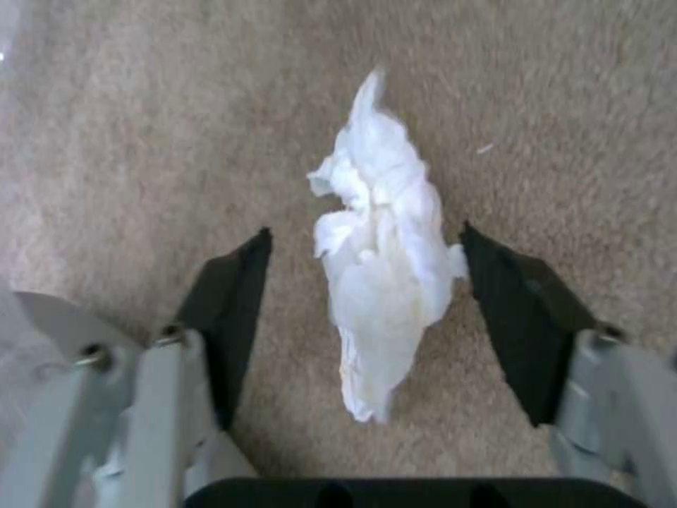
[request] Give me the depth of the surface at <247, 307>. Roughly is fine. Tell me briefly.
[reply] That's 10 centimeters.
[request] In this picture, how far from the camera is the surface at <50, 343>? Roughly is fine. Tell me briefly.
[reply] Its depth is about 17 centimeters.
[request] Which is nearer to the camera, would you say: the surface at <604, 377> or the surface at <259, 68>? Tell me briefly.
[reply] Should be the surface at <604, 377>.
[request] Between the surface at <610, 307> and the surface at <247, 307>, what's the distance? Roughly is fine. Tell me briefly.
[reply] ~13 centimeters
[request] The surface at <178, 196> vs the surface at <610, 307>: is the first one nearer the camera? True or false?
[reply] False.
